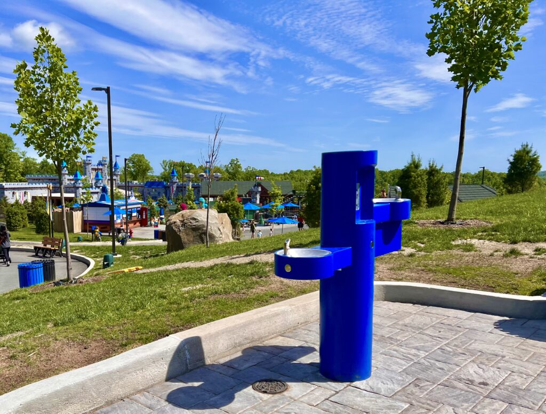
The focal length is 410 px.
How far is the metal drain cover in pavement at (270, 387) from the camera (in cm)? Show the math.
Opposite edges: (251, 386), (288, 386)
True span ≈ 35.0 cm
Span in pixels = 288 - 251 = 37 px
Depth = focal length × true span / span in pixels = 410 × 35.0 / 37 = 387.8 cm
